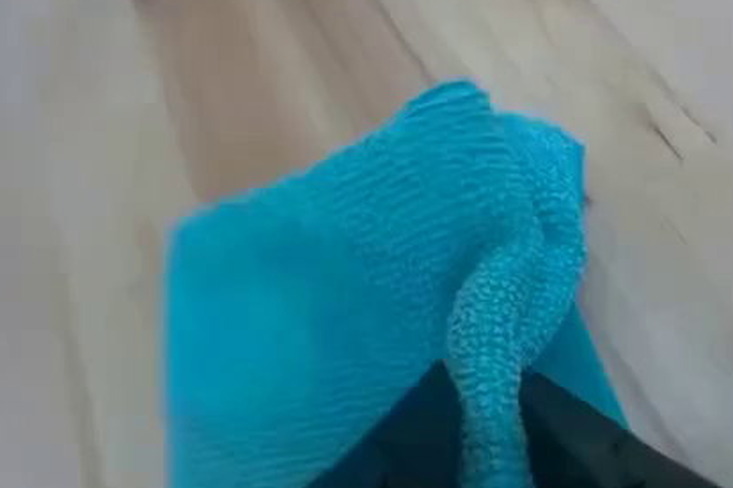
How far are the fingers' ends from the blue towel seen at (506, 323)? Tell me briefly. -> Something like 15 mm.
